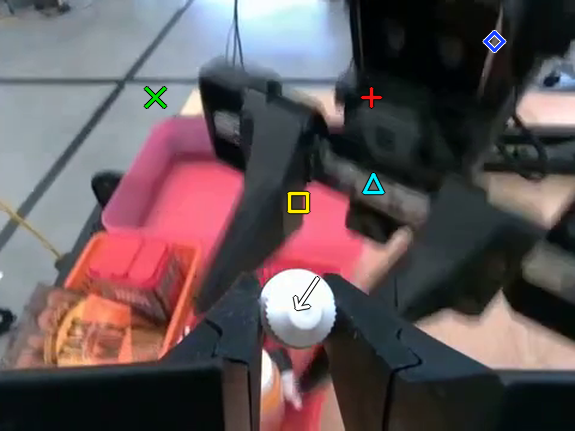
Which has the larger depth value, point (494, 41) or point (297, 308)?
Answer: Point (494, 41).
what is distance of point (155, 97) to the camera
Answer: 226.3 cm.
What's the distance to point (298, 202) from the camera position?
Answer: 16.3 cm.
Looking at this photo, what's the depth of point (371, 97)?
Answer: 15.2 cm.
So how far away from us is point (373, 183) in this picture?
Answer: 15.8 cm.
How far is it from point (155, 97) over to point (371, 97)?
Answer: 236.1 cm.
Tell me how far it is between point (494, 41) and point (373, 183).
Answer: 6.1 cm.
